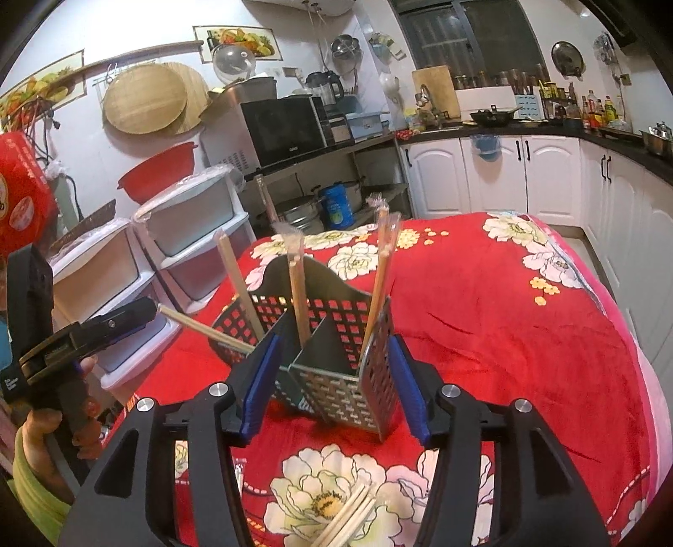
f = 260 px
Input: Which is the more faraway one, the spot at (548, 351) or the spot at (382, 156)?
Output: The spot at (382, 156) lies farther out.
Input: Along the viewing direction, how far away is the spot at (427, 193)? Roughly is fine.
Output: 1655 millimeters.
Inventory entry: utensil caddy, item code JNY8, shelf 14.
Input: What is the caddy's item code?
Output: It's JNY8.
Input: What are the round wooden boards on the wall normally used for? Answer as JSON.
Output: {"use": "cutting food"}
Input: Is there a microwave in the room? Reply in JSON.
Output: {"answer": "yes"}
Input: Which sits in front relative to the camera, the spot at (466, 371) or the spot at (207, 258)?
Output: The spot at (466, 371), I think.
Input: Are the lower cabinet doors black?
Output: No, the lower cabinet doors are white.
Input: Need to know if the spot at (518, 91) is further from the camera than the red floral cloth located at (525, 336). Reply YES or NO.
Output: YES
